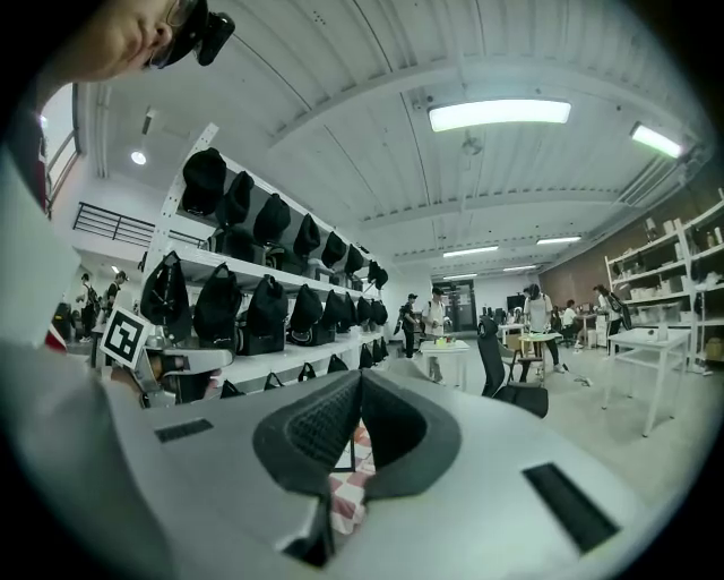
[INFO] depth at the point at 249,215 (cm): 83.3
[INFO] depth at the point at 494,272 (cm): 429.4
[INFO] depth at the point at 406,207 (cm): 254.9
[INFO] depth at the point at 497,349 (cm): 130.6
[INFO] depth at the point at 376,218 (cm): 280.4
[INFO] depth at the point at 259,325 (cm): 60.8
